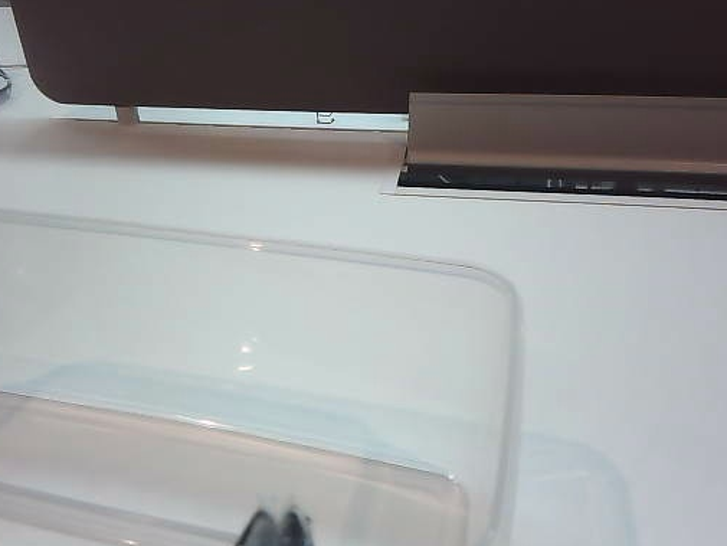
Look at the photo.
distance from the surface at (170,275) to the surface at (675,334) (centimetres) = 28.5
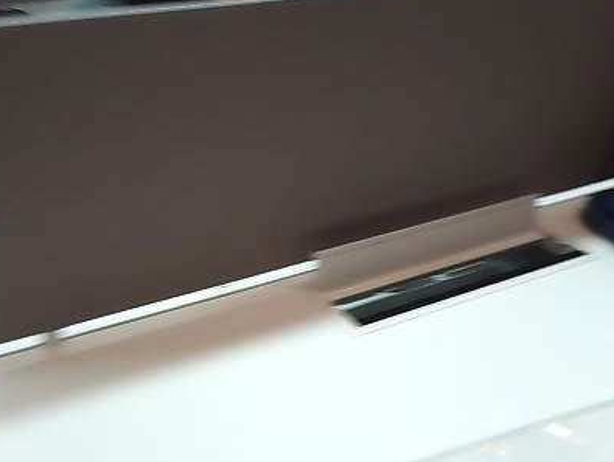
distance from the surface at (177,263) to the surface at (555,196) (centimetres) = 64.0
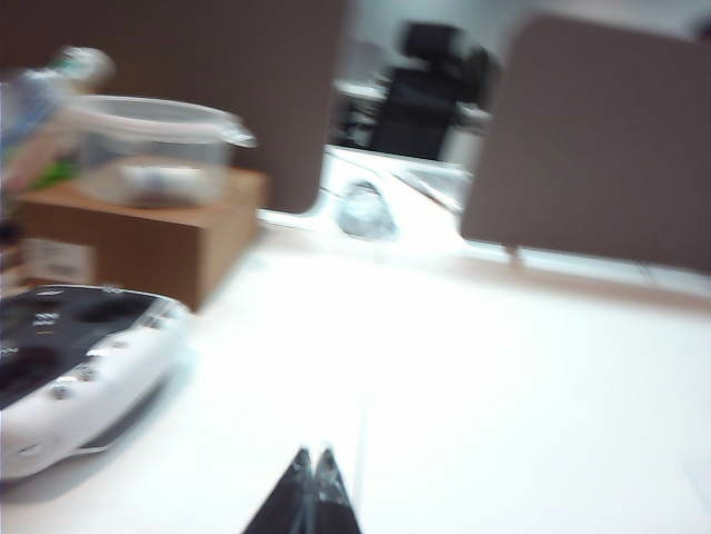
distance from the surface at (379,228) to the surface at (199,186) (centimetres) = 32.6
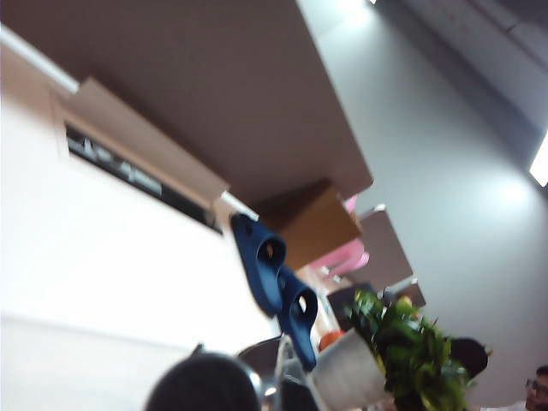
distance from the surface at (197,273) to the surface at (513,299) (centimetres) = 347.1
